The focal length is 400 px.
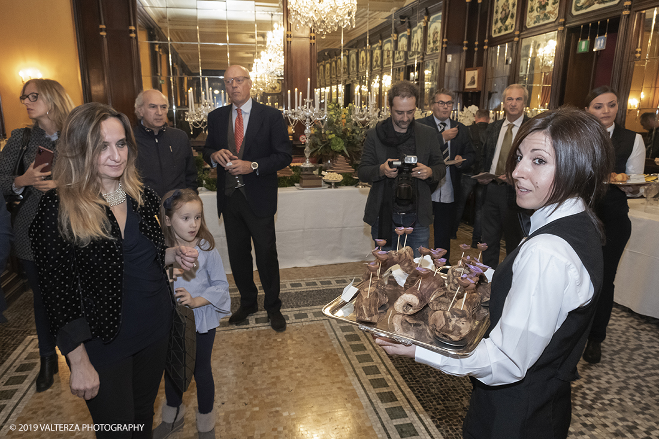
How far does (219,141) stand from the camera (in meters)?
3.05

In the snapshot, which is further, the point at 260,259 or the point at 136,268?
the point at 260,259

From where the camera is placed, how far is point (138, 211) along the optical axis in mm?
1389

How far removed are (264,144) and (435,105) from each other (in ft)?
6.08

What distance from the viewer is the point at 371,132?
2.89 m

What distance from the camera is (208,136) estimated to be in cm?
313

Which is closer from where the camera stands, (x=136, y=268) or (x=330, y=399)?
(x=136, y=268)

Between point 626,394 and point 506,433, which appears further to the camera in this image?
point 626,394

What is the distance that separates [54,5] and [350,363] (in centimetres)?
639

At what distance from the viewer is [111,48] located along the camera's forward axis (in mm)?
6285

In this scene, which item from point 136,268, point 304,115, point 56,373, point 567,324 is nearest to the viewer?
point 567,324

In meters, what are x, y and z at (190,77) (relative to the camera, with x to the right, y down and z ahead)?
(-2.35, -2.40, 6.78)

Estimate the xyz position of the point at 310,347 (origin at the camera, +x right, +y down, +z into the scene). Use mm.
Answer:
(-136, 917, 2881)

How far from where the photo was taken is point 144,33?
6.48 m

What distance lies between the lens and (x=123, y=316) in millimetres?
1347

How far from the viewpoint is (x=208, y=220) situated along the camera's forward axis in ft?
13.0

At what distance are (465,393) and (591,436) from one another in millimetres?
633

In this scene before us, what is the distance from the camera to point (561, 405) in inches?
43.8

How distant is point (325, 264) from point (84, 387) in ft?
11.0

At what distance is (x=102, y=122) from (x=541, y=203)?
1316 mm

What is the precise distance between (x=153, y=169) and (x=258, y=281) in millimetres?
1620

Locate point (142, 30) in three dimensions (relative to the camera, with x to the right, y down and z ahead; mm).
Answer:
(-3017, -3050, 6461)

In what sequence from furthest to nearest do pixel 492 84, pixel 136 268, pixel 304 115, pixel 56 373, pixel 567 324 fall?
1. pixel 492 84
2. pixel 304 115
3. pixel 56 373
4. pixel 136 268
5. pixel 567 324
